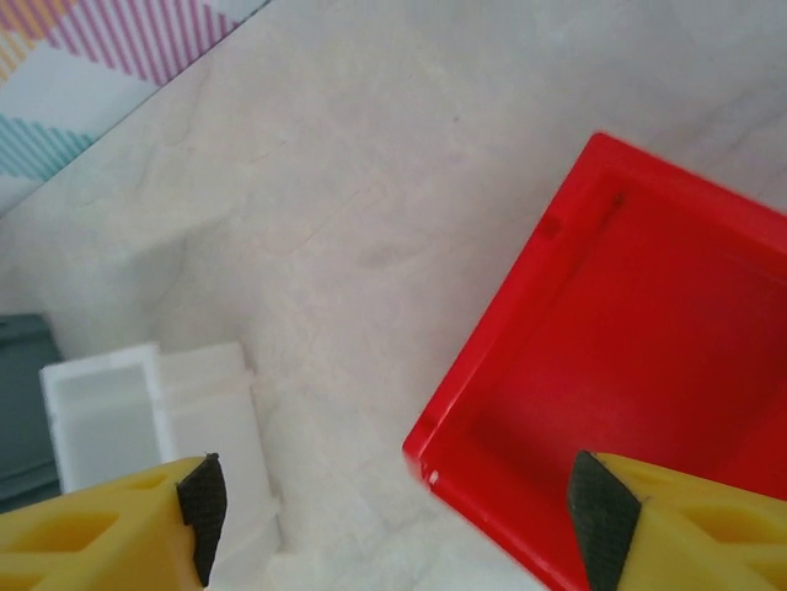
### Could you say whether the small white open-topped plastic bin located at (129, 411) or the red container located at (630, 337) is closer to the end effector tips?
red container

